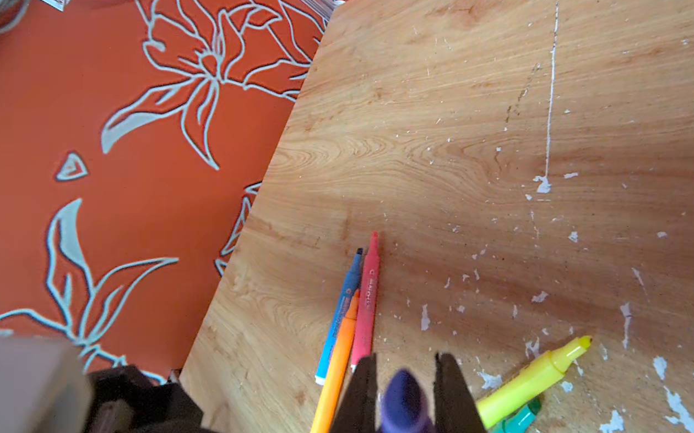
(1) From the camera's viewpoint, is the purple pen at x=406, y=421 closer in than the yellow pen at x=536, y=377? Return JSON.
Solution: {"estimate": true}
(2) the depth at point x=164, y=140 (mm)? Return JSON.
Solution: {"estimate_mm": 682}
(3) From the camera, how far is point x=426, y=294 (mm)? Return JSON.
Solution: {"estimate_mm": 323}
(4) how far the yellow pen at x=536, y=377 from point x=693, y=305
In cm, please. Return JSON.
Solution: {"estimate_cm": 9.2}
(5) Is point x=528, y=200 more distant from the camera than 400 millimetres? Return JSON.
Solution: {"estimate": false}
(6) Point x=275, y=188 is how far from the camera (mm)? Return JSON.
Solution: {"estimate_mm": 667}
